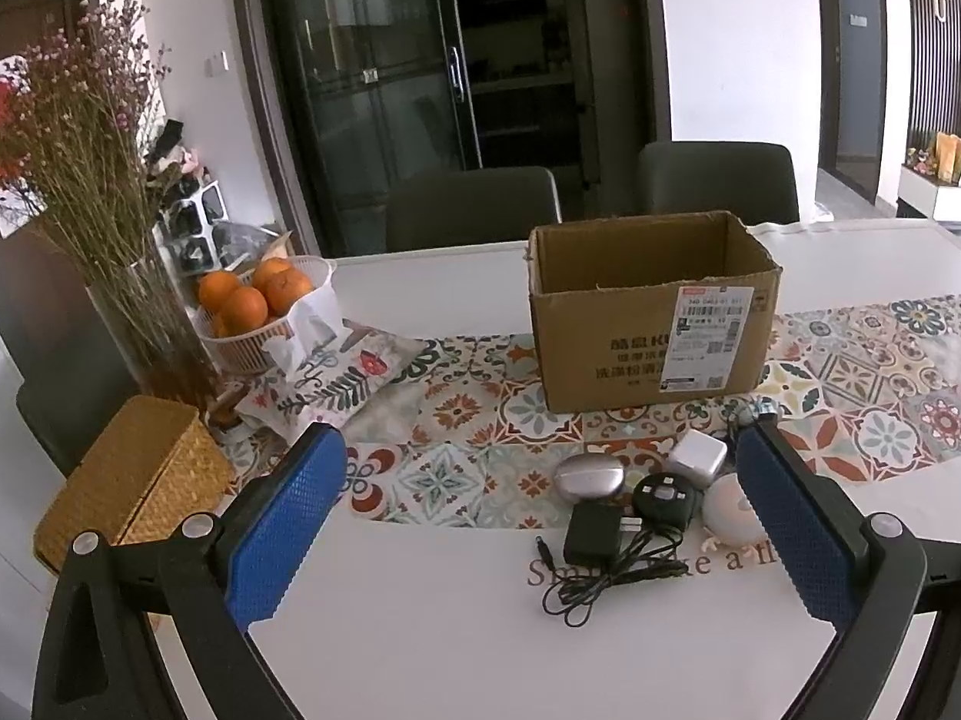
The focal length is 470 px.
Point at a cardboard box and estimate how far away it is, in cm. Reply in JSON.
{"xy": [651, 309], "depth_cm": 41.8}
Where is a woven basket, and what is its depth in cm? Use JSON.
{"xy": [155, 469], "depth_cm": 32.7}
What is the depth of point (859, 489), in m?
0.343
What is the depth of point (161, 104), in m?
1.509
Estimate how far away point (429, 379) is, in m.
0.572
